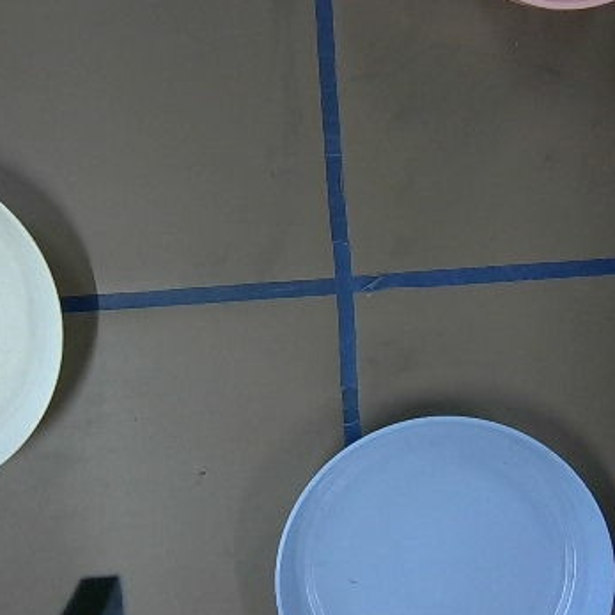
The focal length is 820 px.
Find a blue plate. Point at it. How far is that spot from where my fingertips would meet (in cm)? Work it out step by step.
Where the fingertips would meet: pixel (370, 596), depth ≈ 16.0 cm
Blue plate: pixel (449, 569), depth ≈ 51.0 cm
Forward = object depth − fingertip depth = 51.0 − 16.0 = 35.0 cm
Right of the fingertips ≈ 7.3 cm
Down from the fingertips ≈ 11.5 cm
Distance = √(forward² + right² + down²) = √(35.0² + 7.3² + 11.5²) = 37.6 cm
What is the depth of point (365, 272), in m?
0.493
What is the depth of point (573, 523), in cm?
49.8
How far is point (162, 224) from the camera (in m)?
0.492
